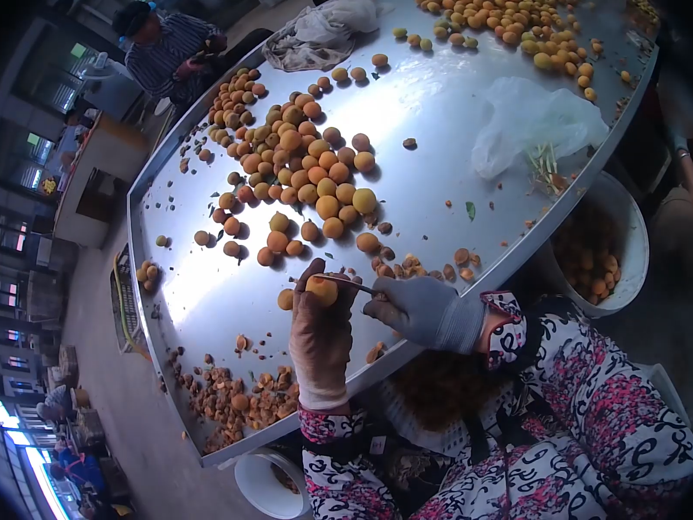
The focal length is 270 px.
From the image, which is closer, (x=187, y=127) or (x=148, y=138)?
(x=187, y=127)

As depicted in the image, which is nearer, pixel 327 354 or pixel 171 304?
pixel 327 354

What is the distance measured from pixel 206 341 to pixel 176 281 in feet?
0.687

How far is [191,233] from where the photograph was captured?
63.8 centimetres

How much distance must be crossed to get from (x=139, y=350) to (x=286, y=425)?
42.09 inches

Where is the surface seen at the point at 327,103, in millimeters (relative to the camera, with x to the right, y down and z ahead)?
(-47, -386, 570)

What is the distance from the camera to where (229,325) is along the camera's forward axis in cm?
52.3

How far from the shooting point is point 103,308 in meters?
1.476

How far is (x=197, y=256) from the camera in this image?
613 mm

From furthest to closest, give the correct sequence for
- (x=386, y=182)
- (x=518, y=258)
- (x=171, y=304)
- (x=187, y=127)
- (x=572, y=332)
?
(x=187, y=127) → (x=171, y=304) → (x=386, y=182) → (x=518, y=258) → (x=572, y=332)

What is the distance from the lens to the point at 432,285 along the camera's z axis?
0.878 feet

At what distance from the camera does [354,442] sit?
0.285 m

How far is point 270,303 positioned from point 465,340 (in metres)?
0.373

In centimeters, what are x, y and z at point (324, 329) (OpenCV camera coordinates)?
(-2.4, 7.7, 28.5)

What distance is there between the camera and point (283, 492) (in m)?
0.600

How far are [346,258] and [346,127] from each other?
0.293m

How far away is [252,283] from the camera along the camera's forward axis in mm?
526

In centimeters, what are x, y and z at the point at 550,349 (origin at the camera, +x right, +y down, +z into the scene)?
(21.2, 9.1, 20.4)

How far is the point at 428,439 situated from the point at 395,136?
2.436ft

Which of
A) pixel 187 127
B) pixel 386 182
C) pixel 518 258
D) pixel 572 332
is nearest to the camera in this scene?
pixel 572 332

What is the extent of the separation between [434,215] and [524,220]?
0.157 metres

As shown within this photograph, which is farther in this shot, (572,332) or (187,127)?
(187,127)

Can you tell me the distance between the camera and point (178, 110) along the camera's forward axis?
87.8 centimetres
